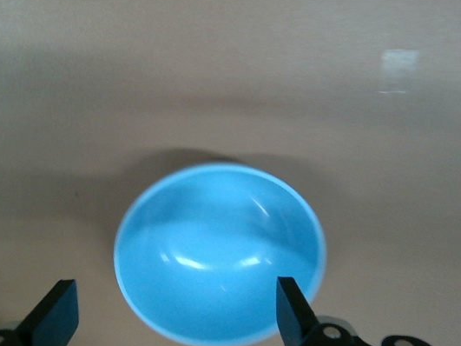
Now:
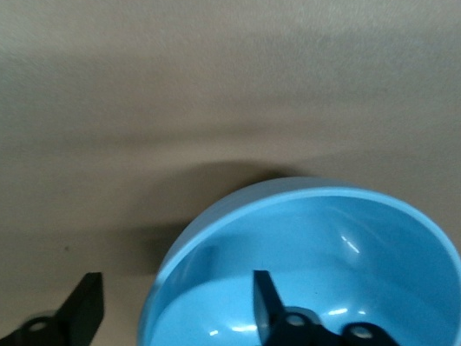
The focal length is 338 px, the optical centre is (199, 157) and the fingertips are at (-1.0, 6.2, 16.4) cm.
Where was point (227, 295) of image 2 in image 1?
[178, 234]
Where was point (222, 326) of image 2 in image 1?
[172, 256]
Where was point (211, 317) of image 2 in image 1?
[165, 249]
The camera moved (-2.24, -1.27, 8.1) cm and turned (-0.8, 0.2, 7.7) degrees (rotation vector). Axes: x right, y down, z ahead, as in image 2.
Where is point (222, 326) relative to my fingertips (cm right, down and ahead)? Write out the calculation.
Same point in image 1: (172, 256)
Lens distortion: small
Without the rotation = (172, 256) rotated by (0.8, -0.2, -7.7) degrees = (184, 254)
Parallax in y = 254 - 326 = -72 px
Pixels from centre = 254 - 157 = 97 px
Depth = (focal length * move down - pixels from centre * move ahead) / parallax = (338 * (-1.27) - 97 * 8.1) / (-72) = (-429.26 - 785.7) / (-72) = -1214.96 / (-72) = 16.9 cm
Right of the camera = (x - centre x) * depth / focal length = (222 - 199) * 16.9 / 338 = 1.1 cm
Down from the camera = (y - centre y) * depth / focal length = (326 - 157) * 16.9 / 338 = 8.4 cm
Offset = (right, down, depth) - fingertips = (1.1, 8.4, 16.9) - (-1.0, 6.2, 16.4) = (2.1, 2.2, 0.5) cm
If I closed now, would that point be between the fingertips? no
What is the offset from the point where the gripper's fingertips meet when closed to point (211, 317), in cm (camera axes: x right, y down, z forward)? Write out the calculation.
Same point in image 1: (165, 249)
Lens distortion: small
Without the rotation = (165, 249) rotated by (0.8, -0.2, -7.7) degrees = (176, 248)
Parallax in y = 248 - 317 = -69 px
Pixels from centre = 248 - 157 = 91 px
Depth = (focal length * move down - pixels from centre * move ahead) / parallax = (338 * (-1.27) - 91 * 8.1) / (-69) = (-429.26 - 737.1) / (-69) = -1166.36 / (-69) = 16.9 cm
Right of the camera = (x - centre x) * depth / focal length = (211 - 199) * 16.9 / 338 = 0.6 cm
Down from the camera = (y - centre y) * depth / focal length = (317 - 157) * 16.9 / 338 = 8.0 cm
Offset = (right, down, depth) - fingertips = (0.6, 8.0, 16.9) - (-1.0, 6.2, 16.4) = (1.6, 1.8, 0.5) cm
If I closed now, would that point be between the fingertips? no
